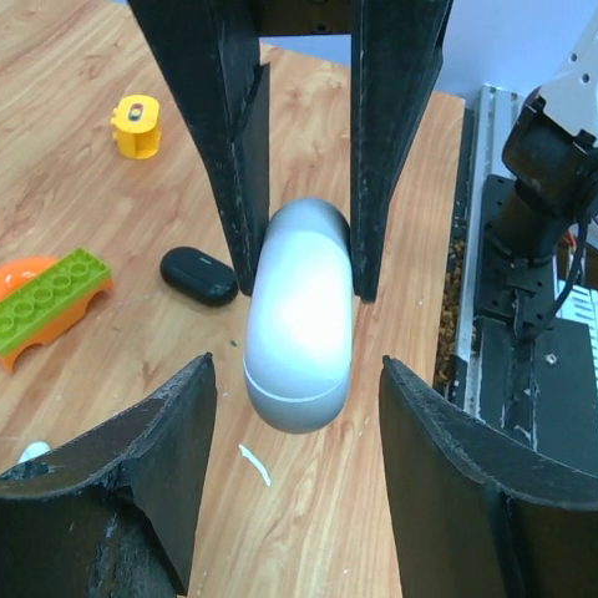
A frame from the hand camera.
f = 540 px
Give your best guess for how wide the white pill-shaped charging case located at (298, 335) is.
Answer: 2.2 centimeters
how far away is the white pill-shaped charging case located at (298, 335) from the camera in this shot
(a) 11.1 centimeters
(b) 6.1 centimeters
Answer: (a)
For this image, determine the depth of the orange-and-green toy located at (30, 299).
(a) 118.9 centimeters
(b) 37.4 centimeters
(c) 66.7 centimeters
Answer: (b)
